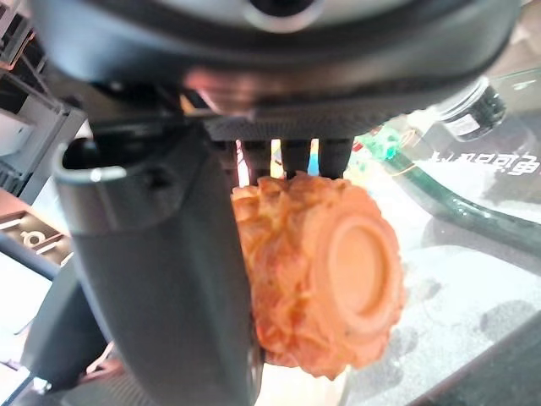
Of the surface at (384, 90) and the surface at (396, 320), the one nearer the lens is the surface at (384, 90).
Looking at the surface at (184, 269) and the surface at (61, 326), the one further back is the surface at (61, 326).
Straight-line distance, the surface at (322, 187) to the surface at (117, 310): seven centimetres.
